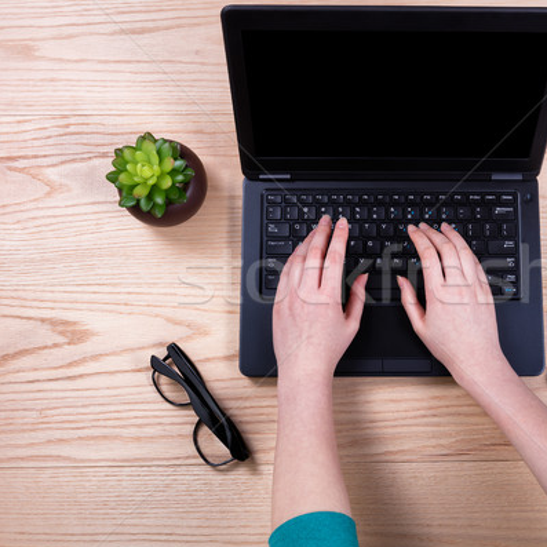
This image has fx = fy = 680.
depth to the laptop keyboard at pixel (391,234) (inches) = 28
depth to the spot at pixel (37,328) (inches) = 28
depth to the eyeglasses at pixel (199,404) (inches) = 27
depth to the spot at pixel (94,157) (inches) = 29
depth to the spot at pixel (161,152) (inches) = 26
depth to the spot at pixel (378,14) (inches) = 24
